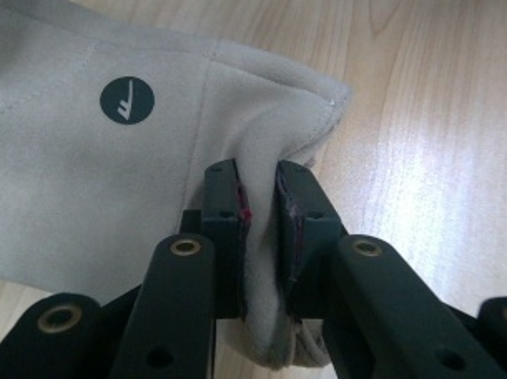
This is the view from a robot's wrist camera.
Which direction of camera yaw, right or left, would bring the round dark logo closer to the middle of the image?
Answer: Left
If the photo were rotated a quarter turn counterclockwise, would the fabric at (x=12, y=73) end up nearer the top or bottom?
Answer: Bottom
Sliding the camera sideways to get the round dark logo out of the shot quickest, which way should it move, right or left?
Answer: Right
